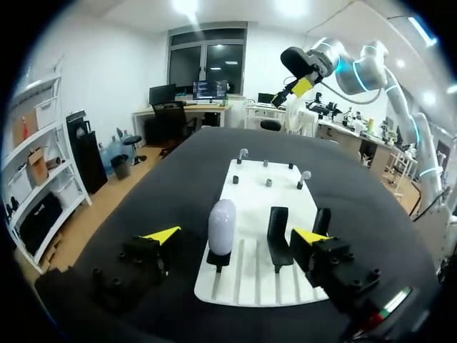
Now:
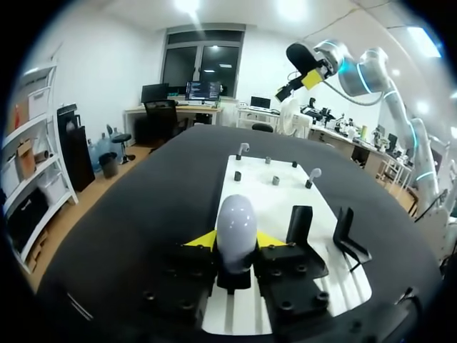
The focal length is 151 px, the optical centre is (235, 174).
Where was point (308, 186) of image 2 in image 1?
[299, 187]
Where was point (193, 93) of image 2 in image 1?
[201, 93]
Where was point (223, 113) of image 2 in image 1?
[231, 111]
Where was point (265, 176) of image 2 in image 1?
[260, 179]
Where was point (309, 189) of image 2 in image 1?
[300, 189]
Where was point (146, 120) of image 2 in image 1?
[154, 121]
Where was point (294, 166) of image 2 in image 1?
[290, 167]
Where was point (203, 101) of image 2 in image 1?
[210, 100]
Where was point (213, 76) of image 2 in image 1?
[220, 73]
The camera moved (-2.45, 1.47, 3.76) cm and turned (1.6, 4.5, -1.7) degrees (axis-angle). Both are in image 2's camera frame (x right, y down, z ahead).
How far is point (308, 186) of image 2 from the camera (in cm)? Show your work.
Match in image 1: (299, 187)
Lens distortion: too large to triangulate
Estimated depth ~ 22.6 cm
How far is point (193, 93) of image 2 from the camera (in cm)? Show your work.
Match in image 1: (201, 93)
Lens distortion: too large to triangulate
Estimated depth ~ 216.2 cm
